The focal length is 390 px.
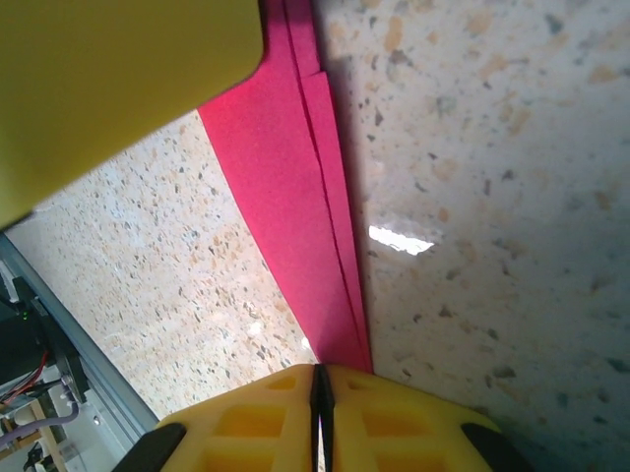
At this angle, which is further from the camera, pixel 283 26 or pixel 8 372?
pixel 8 372

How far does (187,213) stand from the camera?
0.119 meters

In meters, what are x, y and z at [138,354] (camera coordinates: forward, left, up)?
(0.213, 0.099, -0.064)

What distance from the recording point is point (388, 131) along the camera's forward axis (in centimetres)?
6.2

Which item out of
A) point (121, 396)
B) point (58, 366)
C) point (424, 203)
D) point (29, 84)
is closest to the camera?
point (29, 84)

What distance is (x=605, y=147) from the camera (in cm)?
4.4

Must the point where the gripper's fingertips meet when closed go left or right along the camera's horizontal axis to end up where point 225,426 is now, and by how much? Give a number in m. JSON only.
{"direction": "left", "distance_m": 0.017}

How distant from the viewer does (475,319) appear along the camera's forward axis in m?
0.062

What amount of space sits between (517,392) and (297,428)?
0.035m

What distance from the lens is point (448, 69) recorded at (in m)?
0.053

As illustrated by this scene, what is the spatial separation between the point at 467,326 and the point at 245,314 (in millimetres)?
68

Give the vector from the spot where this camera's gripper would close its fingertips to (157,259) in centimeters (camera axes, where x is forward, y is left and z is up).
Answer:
(5.5, 6.3, 2.7)

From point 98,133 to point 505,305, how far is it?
0.189 ft

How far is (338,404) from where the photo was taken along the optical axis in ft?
0.226

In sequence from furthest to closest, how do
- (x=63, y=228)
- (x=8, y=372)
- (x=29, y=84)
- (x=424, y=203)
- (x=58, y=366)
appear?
1. (x=58, y=366)
2. (x=8, y=372)
3. (x=63, y=228)
4. (x=424, y=203)
5. (x=29, y=84)

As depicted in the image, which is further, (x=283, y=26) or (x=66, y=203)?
(x=66, y=203)

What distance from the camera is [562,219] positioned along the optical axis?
49mm

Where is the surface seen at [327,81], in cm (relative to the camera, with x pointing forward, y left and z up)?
(6.4, -0.2, 2.6)

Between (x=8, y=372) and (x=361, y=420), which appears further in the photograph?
(x=8, y=372)

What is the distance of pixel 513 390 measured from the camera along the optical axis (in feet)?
0.201

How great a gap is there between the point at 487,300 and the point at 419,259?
1.2 centimetres

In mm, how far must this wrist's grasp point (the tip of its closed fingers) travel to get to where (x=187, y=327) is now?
76

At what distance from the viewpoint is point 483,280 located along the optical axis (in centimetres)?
5.9

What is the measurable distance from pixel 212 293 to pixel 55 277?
263 millimetres

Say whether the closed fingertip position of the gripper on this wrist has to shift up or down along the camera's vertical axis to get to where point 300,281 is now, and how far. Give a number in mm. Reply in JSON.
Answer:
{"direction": "up", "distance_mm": 25}

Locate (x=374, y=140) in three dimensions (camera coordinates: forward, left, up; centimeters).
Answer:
(6.4, -1.0, 1.7)
